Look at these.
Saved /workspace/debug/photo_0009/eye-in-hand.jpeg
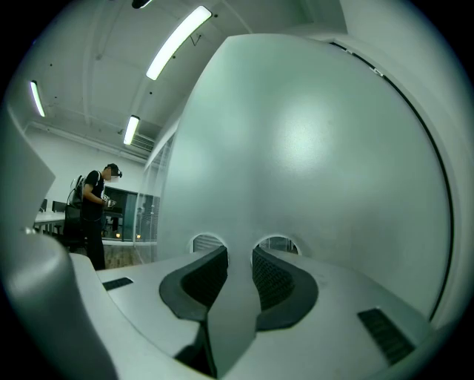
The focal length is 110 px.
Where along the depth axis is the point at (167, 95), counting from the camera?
1.90 metres.
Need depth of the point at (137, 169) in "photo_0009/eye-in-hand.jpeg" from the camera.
3.12 metres.
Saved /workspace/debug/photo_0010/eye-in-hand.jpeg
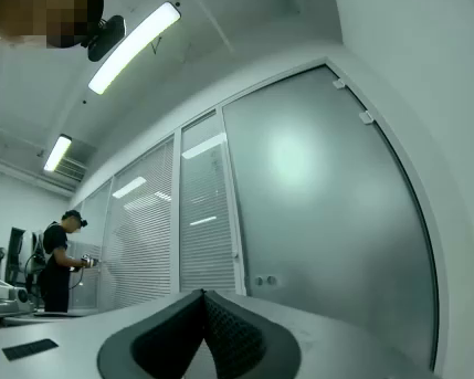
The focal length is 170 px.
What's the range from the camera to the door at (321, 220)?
0.73 metres.
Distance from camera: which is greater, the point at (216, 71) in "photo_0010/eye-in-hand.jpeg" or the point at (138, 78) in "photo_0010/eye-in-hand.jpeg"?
The point at (138, 78) in "photo_0010/eye-in-hand.jpeg".
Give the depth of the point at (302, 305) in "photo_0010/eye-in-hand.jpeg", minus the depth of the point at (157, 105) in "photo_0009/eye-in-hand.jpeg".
-1.45 metres.
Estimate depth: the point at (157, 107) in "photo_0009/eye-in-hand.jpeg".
2.15 metres.
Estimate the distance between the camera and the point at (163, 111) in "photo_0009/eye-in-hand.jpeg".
2.31 metres.
